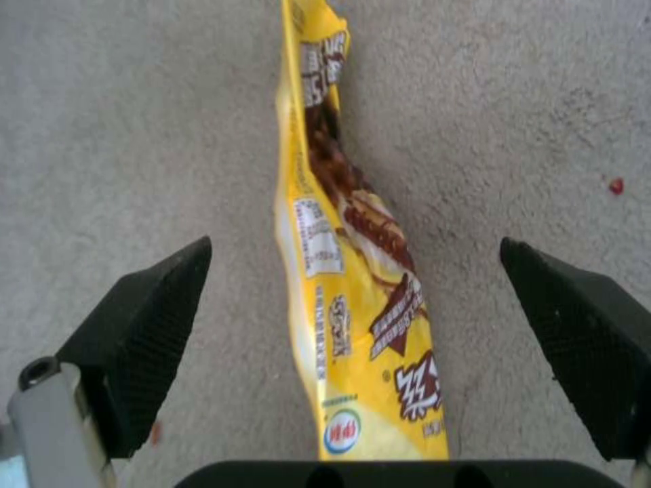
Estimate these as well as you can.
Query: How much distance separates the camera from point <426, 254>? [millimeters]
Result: 185
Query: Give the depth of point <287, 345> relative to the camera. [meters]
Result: 0.188
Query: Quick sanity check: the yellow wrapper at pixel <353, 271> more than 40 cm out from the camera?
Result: no
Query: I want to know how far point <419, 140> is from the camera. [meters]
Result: 0.192
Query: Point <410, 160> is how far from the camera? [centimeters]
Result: 19.2
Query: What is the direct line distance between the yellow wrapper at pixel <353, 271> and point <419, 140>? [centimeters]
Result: 7.5
